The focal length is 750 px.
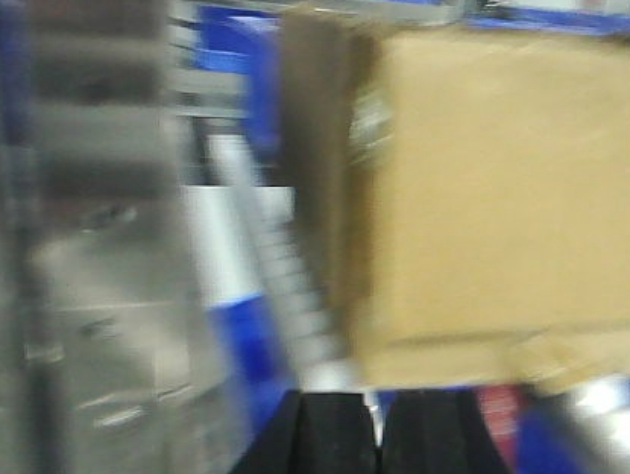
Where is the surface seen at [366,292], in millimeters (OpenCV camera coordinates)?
(28, 30, 404)

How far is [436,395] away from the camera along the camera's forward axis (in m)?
0.10

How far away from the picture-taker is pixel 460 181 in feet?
1.22

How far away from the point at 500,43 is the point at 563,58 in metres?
0.04

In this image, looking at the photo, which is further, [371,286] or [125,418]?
[371,286]

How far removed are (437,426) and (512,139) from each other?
0.29m

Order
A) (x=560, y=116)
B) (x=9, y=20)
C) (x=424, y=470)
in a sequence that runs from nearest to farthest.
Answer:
1. (x=424, y=470)
2. (x=9, y=20)
3. (x=560, y=116)

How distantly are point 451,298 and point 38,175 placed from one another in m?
0.21

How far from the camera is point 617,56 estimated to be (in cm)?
36.6

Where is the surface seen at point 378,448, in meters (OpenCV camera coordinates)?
(0.008, 0.027, 0.094)

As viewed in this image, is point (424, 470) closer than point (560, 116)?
Yes

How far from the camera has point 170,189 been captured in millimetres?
289

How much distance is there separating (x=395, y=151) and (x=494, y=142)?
0.05m

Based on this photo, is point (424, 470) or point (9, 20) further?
point (9, 20)

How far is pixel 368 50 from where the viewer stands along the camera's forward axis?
0.37 m

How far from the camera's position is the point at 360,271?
1.354 feet

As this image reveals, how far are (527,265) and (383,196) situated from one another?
8.8 centimetres

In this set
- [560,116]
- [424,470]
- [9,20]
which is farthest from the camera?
[560,116]

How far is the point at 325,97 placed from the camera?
44.8 centimetres

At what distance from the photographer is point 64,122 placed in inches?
10.28

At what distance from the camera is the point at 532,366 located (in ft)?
1.34

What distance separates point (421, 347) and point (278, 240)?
28.2 cm

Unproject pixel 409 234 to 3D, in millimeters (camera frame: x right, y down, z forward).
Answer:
(48, -1, 377)
